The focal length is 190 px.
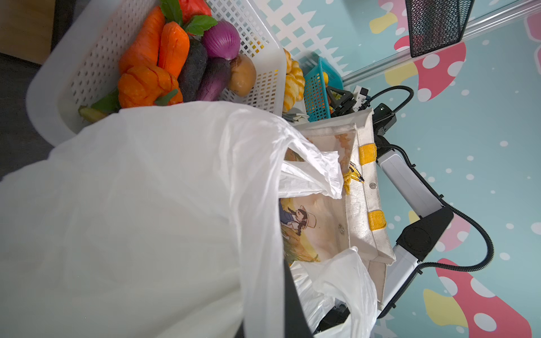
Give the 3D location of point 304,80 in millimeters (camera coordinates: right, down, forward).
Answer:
(104, -266, 649)

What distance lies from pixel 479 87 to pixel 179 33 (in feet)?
2.82

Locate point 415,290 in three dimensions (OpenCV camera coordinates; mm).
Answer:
(505, 427, 676)

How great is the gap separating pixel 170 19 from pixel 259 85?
188 millimetres

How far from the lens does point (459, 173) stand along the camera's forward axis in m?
0.62

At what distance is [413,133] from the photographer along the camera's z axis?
0.70m

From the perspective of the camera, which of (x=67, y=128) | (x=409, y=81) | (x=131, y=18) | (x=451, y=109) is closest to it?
(x=67, y=128)

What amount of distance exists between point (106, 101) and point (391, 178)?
60.3 cm

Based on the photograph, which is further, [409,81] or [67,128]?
[409,81]

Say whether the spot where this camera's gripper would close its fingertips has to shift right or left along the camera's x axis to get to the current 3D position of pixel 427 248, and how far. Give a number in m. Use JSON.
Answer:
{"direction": "right", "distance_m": 0.348}

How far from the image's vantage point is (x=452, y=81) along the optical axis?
641 millimetres

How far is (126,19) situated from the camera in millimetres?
216

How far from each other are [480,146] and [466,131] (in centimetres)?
5.7

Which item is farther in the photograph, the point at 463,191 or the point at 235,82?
the point at 463,191

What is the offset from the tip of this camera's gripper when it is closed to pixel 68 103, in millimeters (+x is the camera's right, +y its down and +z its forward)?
(-169, -97, 62)

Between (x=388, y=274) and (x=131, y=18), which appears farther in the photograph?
(x=388, y=274)

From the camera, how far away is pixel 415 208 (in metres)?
0.48

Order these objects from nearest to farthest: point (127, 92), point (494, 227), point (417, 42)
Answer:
point (127, 92), point (417, 42), point (494, 227)

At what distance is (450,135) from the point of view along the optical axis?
2.089ft

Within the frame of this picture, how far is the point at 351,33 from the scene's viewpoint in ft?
1.93

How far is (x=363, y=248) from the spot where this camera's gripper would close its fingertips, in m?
0.38

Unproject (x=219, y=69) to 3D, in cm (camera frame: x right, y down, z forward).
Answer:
(-9.7, -15.6, 33.6)

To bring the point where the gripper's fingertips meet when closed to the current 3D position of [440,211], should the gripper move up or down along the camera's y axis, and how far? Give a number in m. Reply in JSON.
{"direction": "down", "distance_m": 0.051}

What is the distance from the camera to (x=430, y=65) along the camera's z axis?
0.68 metres

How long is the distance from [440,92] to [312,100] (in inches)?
17.48

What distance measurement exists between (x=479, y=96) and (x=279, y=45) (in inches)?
26.40

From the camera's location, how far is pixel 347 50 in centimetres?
66.3
